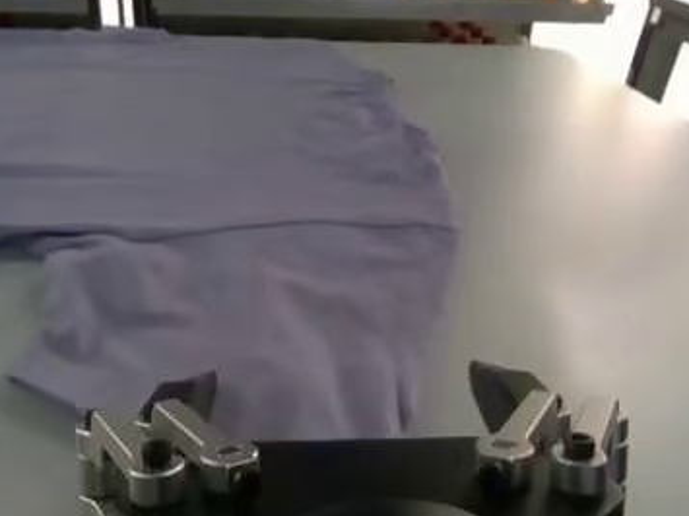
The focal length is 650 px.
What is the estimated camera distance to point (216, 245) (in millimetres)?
318

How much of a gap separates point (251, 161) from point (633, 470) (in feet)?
0.90

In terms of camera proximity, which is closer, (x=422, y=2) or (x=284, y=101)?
(x=284, y=101)

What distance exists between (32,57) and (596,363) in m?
0.49

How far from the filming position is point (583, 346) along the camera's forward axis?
28.9cm

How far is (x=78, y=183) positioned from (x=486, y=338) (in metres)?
0.24

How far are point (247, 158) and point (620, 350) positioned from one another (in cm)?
24.5

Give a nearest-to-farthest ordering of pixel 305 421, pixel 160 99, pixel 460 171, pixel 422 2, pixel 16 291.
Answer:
1. pixel 305 421
2. pixel 16 291
3. pixel 460 171
4. pixel 160 99
5. pixel 422 2

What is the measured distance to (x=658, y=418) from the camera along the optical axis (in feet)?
0.84

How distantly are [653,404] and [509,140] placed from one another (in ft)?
0.87

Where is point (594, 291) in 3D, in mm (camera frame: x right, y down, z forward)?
(126, 17, 327)

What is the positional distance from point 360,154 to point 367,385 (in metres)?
0.22

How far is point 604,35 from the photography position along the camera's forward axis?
5.922 ft

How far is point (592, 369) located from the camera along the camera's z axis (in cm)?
27.7

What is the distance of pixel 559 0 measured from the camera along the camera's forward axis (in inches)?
48.13

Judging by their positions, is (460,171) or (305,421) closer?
(305,421)

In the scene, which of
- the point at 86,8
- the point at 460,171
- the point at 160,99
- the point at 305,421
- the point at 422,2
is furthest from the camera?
the point at 422,2

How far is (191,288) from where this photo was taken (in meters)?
0.28

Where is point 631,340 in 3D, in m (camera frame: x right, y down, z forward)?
(0.131, 0.037, 0.296)

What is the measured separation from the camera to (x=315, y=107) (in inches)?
19.35

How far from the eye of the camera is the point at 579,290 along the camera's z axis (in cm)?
32.6

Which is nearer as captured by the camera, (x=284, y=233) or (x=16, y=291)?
(x=16, y=291)

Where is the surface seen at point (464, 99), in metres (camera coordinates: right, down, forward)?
(0.102, -0.135, 0.546)
